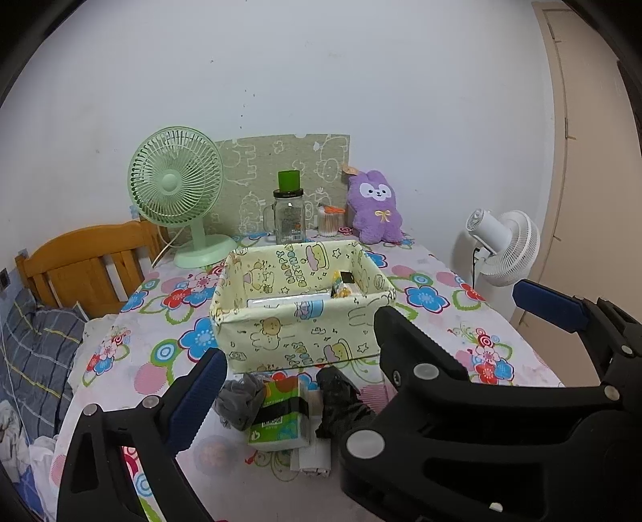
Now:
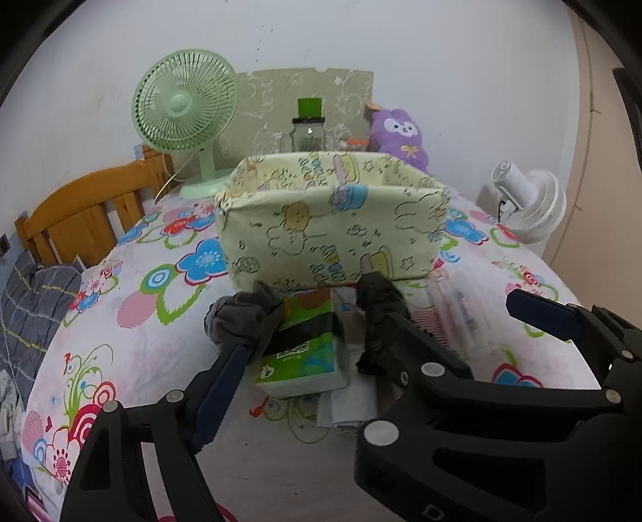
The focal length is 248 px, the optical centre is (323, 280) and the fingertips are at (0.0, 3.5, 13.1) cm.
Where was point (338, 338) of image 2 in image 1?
[302, 414]
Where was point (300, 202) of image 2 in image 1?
[273, 317]
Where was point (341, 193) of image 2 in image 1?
[303, 309]
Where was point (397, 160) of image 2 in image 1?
[361, 249]
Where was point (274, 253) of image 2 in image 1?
[256, 349]
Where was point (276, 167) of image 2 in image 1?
[257, 259]
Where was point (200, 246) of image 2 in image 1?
[197, 324]
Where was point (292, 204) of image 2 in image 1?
[267, 318]
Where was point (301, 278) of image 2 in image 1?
[278, 364]
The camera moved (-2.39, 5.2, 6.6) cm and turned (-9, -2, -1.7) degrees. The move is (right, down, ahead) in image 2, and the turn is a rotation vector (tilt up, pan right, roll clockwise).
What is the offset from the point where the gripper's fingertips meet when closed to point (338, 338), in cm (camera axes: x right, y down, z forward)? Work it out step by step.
Match in image 1: (302, 414)
Lens distortion: too large to triangulate
Depth ≈ 15.1 cm
Right of the camera = (x − centre x) × depth ÷ focal length = (338 − 323) × 15.1 ÷ 248 = 0.9 cm
Down from the camera = (y − centre y) × depth ÷ focal length = (338 − 280) × 15.1 ÷ 248 = 3.5 cm
Offset = (right, down, depth) − fingertips = (0.9, 3.5, 15.1) − (0.0, 3.5, 13.1) = (0.9, 0.0, 2.0) cm
Between the fingers? no
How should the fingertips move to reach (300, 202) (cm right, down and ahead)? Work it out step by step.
Match in image 1: (273, 317)
Lens distortion: small
With the camera's turn undone = (273, 317) rotated by (9, 2, 1.7) degrees = (282, 276)
Parallax in y = 276 − 202 = 74 px
Pixels from centre = 276 − 280 = -4 px
Depth = (focal length × move down − pixels from centre × move ahead) ÷ parallax = (248 × 5.2 − (-4) × 6.6) ÷ 74 = (1289.6 − (-26.4)) ÷ 74 = 1316 ÷ 74 = 17.8 cm
Right of the camera ≈ -1.7 cm
Down from the camera ≈ -5.8 cm
Offset = (right, down, depth) − fingertips = (-1.7, -5.8, 17.8) − (0.0, 3.5, 13.1) = (-1.7, -9.3, 4.7) cm
Between the fingers? no
